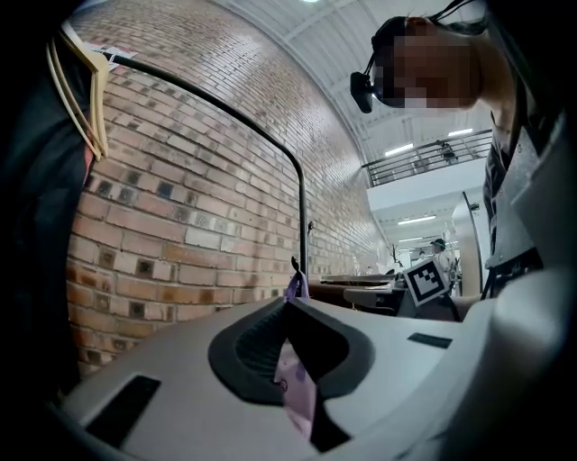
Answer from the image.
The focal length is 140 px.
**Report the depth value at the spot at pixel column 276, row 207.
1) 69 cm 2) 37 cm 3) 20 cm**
1)

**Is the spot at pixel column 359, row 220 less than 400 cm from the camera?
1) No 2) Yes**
2)

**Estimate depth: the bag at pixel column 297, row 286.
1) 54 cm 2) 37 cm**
2)

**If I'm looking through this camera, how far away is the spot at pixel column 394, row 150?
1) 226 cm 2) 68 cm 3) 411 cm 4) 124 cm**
3)

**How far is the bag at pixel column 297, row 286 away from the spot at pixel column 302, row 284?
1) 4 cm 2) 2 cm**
2)

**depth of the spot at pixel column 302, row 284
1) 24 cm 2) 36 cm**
2)

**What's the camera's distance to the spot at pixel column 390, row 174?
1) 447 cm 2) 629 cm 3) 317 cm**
3)

